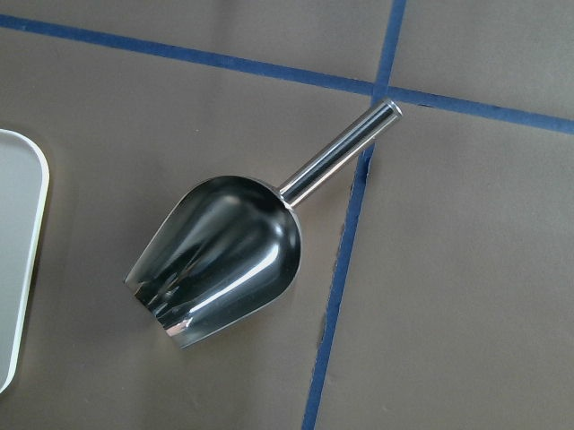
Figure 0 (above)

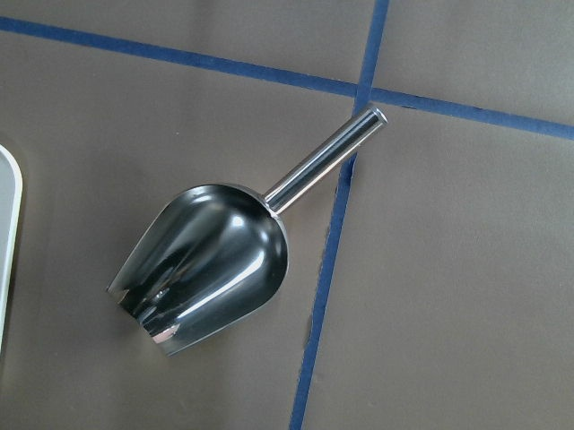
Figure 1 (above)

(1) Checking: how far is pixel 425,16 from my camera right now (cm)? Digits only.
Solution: 31.1
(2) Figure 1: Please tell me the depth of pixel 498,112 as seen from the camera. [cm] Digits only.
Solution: 31.8
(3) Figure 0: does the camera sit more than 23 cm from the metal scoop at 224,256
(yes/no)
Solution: Yes.
